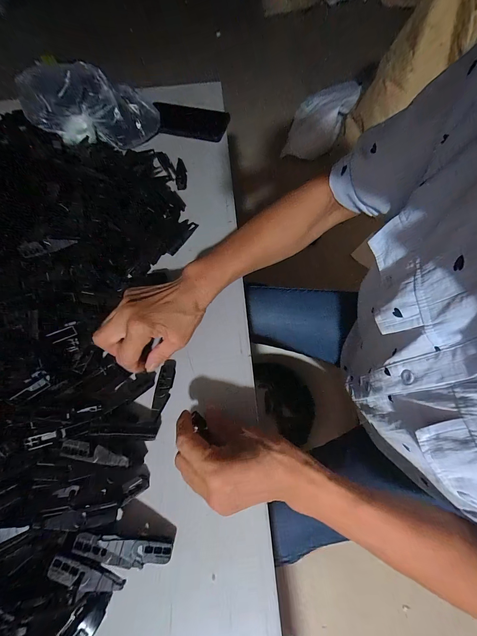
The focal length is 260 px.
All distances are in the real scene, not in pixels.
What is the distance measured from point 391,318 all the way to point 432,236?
7.5 centimetres

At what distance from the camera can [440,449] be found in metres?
0.203

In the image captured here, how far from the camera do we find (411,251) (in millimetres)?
237

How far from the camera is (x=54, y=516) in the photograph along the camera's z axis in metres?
0.229

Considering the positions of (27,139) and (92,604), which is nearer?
(92,604)

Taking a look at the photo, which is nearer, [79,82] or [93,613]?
[93,613]

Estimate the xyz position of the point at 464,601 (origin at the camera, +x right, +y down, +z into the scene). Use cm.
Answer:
(18.1, 22.6, 20.7)

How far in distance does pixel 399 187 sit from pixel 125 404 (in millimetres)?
357

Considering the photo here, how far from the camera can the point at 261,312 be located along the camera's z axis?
1.437 feet

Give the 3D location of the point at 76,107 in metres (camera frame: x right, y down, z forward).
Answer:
(-0.254, -0.330, 0.405)

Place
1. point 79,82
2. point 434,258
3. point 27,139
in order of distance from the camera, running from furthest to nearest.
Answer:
point 79,82
point 27,139
point 434,258

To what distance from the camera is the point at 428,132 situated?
8.22 inches

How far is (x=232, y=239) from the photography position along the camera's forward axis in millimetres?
306

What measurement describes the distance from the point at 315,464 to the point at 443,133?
28.8cm

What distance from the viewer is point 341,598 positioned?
64.5 cm

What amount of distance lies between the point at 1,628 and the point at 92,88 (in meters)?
0.625

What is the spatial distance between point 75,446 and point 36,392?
0.238 feet

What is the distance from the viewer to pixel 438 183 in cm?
20.7

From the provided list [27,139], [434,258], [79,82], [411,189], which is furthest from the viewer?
[79,82]

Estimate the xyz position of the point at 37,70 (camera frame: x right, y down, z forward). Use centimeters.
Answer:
(-28.3, -34.9, 36.5)

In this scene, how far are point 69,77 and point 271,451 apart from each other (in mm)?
566

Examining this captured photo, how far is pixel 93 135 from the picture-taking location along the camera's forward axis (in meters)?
0.439

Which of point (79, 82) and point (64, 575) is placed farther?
point (79, 82)
